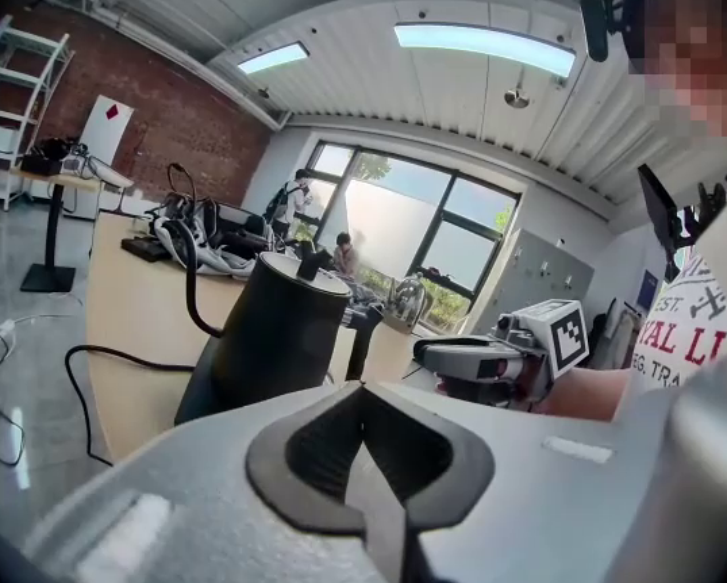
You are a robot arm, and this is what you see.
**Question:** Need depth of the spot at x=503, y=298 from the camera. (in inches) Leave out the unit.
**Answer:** 67.9

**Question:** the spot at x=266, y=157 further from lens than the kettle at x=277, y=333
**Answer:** yes

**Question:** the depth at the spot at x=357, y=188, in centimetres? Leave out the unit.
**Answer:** 306.5

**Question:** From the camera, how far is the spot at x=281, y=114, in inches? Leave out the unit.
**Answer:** 119.2

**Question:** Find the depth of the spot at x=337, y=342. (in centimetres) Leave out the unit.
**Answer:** 46.5

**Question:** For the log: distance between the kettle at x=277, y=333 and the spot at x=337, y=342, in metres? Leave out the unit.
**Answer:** 0.317

